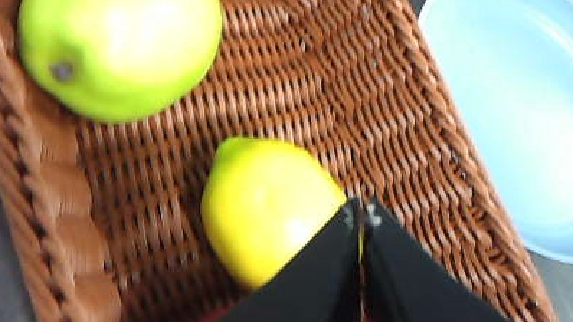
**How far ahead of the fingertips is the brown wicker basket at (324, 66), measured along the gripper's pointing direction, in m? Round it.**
0.22m

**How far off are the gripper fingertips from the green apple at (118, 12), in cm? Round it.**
14cm

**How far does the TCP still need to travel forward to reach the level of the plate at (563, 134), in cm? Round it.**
29cm

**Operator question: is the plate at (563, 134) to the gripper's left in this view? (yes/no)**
no

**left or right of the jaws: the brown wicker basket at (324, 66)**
left

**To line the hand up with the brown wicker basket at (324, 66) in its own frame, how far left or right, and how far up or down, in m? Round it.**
left 0.02m, down 0.04m

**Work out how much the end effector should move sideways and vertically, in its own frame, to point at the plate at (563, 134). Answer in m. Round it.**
right 0.14m, down 0.12m

